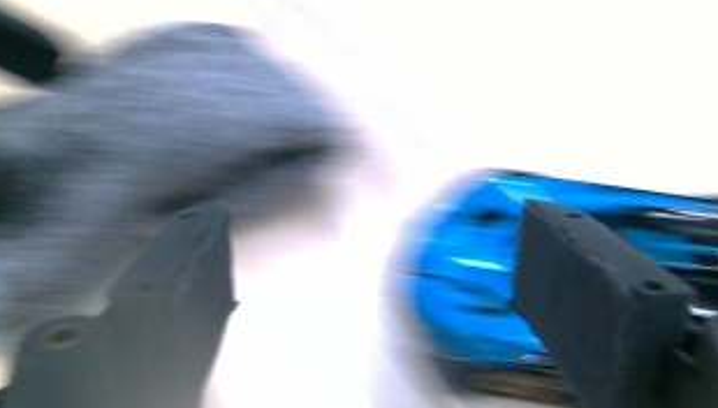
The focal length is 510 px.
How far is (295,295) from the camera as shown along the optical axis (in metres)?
0.16

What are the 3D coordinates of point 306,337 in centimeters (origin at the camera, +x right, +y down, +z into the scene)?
(-1.6, 4.1, 15.4)

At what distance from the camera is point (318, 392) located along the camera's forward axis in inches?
5.65

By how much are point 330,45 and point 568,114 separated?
11.5cm

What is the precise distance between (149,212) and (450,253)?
0.10 m

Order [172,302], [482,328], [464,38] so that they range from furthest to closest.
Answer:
[464,38] → [482,328] → [172,302]

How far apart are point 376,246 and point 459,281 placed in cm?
3.8

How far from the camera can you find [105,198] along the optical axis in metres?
0.16

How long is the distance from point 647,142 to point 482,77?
72 mm

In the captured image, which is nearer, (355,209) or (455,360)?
(455,360)

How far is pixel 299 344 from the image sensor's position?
15.3 centimetres

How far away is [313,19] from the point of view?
10.33 inches

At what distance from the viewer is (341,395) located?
0.14 metres

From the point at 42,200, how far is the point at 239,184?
62 millimetres

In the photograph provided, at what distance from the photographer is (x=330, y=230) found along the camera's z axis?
17.9cm

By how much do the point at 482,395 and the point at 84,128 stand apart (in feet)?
0.49

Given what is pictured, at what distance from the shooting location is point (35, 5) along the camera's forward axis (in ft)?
0.90

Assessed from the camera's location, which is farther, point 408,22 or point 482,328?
point 408,22

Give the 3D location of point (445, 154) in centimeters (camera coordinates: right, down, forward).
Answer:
(3.4, -2.0, 20.2)

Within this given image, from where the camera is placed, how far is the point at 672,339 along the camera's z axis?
67 millimetres

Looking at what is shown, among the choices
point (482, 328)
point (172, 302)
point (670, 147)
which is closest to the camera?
point (172, 302)

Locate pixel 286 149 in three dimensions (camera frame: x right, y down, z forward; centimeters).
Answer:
(-2.5, -1.8, 16.9)

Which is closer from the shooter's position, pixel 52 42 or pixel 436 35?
pixel 52 42
